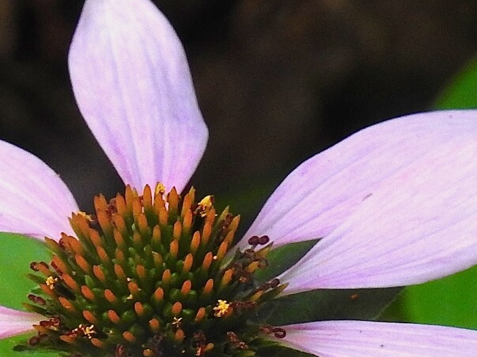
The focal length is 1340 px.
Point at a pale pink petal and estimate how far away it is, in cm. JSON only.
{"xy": [449, 206], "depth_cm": 14.0}
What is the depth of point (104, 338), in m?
0.151
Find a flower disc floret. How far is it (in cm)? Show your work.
Location: (150, 299)
Endpoints: (35, 326), (277, 280)
Size in the image = √((277 − 35)² + (326 − 280)²) = 246 px
Real size ≈ 2.8 cm
Distance from the camera = focal length × real size / size in the image = 1340 × 2.8 / 246 = 15.3 cm
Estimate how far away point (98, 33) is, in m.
0.167
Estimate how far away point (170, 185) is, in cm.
16.4
